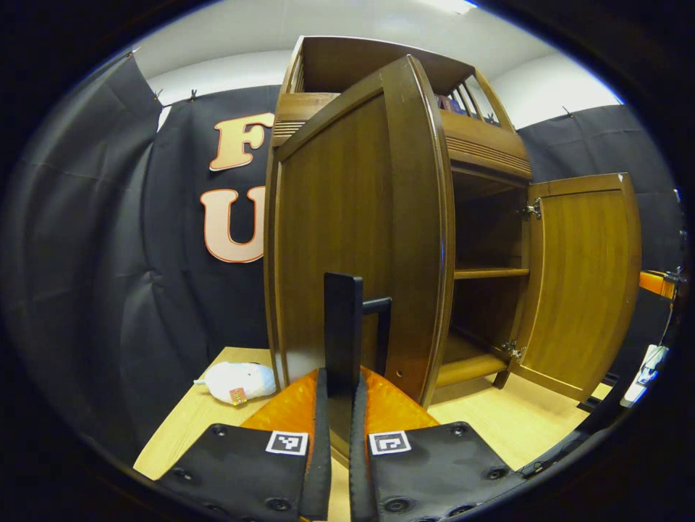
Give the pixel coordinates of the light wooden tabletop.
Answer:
(528, 428)

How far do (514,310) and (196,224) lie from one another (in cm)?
115.1

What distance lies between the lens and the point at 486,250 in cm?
60.4

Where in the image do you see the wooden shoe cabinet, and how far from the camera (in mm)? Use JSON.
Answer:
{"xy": [484, 148], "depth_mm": 371}

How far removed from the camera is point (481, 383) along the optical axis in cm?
51.8

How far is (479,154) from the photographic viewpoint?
1.209 ft

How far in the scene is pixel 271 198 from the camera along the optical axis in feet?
1.15

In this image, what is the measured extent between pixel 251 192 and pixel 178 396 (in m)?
1.07

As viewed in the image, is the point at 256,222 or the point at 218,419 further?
the point at 256,222

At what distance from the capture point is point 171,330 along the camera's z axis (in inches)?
29.10

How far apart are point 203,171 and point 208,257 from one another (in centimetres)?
42.4

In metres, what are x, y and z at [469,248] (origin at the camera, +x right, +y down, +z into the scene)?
(0.401, -0.048, 0.687)

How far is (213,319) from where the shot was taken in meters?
0.87

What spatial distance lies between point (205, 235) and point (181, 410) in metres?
0.73

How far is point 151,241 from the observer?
0.69 meters

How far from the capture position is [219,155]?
0.78 m

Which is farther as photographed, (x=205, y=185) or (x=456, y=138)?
(x=205, y=185)

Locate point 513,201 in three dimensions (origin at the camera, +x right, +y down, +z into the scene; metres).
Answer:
(0.423, -0.172, 0.460)

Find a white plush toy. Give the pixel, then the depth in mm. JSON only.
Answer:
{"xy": [238, 381], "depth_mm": 440}
